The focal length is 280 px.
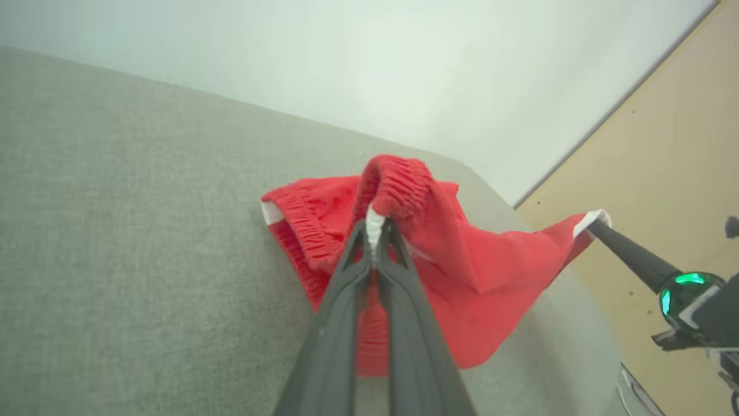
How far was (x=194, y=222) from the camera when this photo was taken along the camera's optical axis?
0.193 metres

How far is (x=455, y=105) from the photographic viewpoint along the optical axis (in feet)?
2.326

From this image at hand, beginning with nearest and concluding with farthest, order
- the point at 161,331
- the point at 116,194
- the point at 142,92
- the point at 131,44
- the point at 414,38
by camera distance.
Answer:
the point at 161,331 → the point at 116,194 → the point at 142,92 → the point at 131,44 → the point at 414,38

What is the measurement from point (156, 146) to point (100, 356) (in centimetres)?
17.6

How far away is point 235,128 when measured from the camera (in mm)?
324

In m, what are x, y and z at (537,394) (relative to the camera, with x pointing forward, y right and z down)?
(0.268, 0.170, 0.175)

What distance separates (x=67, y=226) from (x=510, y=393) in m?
0.359

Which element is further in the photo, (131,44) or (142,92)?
(131,44)

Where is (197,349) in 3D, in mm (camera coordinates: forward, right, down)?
(143, -90, 68)

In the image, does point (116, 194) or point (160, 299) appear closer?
point (160, 299)

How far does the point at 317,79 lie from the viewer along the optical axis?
52.1 centimetres

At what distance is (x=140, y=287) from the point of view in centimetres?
14.7

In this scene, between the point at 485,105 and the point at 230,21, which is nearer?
the point at 230,21

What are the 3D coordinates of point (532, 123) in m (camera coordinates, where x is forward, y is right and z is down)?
(0.887, 0.536, -0.318)

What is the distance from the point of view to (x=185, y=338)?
0.469 ft

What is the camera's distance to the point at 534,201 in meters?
1.215

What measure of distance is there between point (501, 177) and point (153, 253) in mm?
1079

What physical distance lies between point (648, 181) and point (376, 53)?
104.2 cm

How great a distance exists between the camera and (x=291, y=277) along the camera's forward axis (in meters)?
0.204

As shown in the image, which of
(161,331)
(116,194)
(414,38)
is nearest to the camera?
(161,331)

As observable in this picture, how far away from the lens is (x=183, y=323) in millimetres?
147

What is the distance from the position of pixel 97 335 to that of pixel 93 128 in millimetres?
176

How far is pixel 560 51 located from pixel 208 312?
38.58 inches
